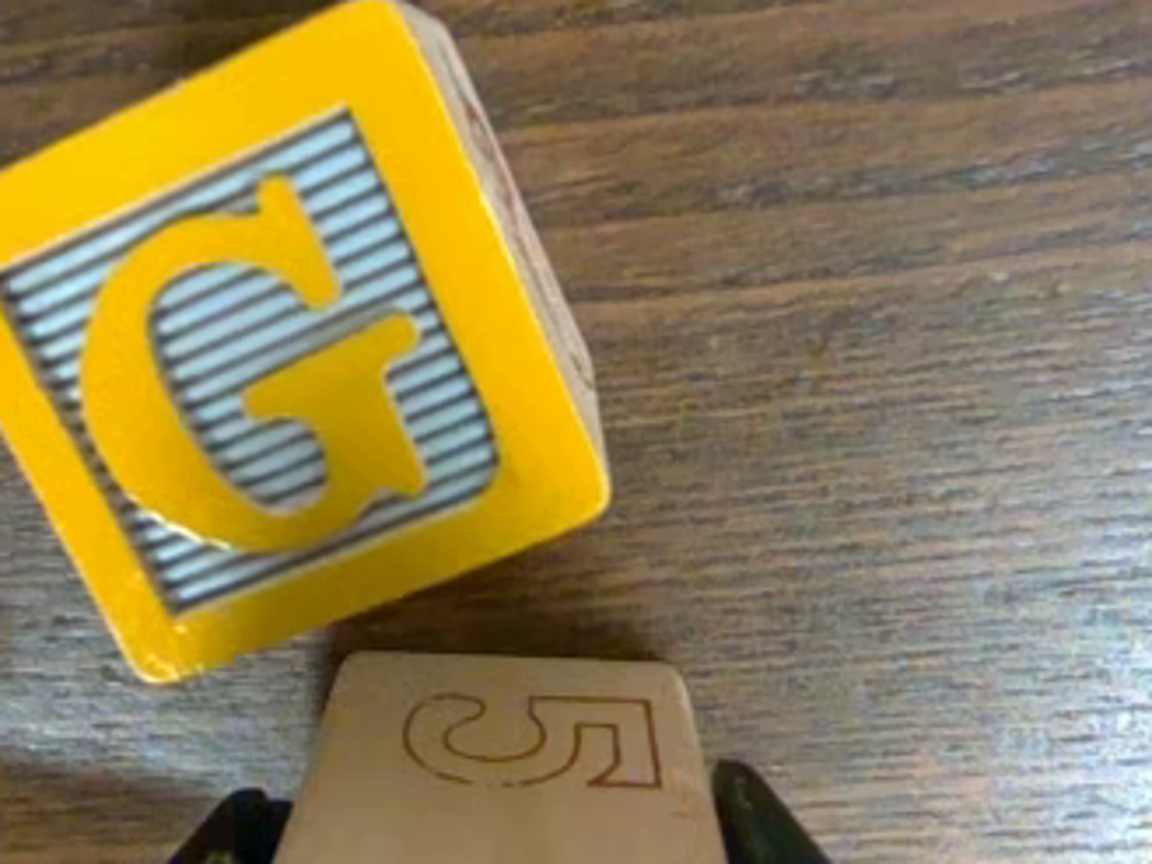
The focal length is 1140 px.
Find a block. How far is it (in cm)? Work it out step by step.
Location: (243, 292)
Edges: (154, 100), (400, 591)
Size in the image = √((400 − 154)² + (591 − 100)²) = 549 px
True size ≈ 2.9 cm
Distance = focal length × true size ÷ size in the image = 1140 × 2.9 ÷ 549 = 6.0 cm
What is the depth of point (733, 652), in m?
0.099
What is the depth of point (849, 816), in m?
0.103
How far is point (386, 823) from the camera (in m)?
0.077
